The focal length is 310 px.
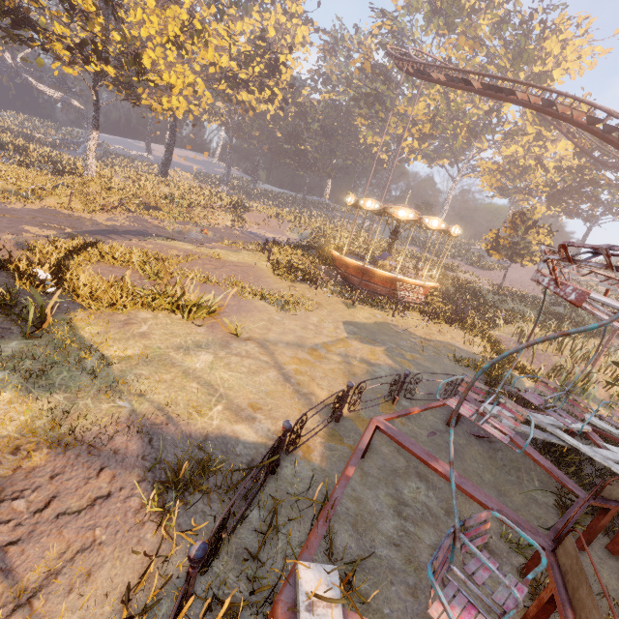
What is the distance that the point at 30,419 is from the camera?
4348 millimetres

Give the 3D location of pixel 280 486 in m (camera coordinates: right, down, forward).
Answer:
(-0.44, 2.66, 4.64)

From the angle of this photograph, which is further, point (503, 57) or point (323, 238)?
point (503, 57)

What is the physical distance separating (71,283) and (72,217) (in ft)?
39.8

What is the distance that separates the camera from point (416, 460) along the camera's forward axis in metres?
6.05

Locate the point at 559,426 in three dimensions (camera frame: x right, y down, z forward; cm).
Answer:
(574, 267, 710)

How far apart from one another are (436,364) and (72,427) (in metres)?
10.3

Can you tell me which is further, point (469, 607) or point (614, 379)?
point (614, 379)

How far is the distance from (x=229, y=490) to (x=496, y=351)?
13.9 meters

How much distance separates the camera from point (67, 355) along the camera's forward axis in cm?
577

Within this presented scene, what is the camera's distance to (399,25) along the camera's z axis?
4738 cm

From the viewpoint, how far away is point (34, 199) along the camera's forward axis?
17984 millimetres

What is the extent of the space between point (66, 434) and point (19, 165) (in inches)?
1194

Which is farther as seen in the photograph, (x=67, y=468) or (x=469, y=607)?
(x=67, y=468)

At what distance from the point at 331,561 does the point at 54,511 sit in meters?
3.08

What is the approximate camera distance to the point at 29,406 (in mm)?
4492

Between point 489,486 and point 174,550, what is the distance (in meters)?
6.22

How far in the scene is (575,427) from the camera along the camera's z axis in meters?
7.21

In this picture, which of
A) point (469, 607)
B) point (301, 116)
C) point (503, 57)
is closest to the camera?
point (469, 607)

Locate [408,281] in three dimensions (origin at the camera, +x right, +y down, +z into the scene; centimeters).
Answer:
(601, -167, 1877)

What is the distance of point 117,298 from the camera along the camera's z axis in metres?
7.77

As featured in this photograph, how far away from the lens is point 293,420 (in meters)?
6.12

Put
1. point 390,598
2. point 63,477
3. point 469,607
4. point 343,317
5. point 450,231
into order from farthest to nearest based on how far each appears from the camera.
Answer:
point 450,231
point 343,317
point 63,477
point 390,598
point 469,607
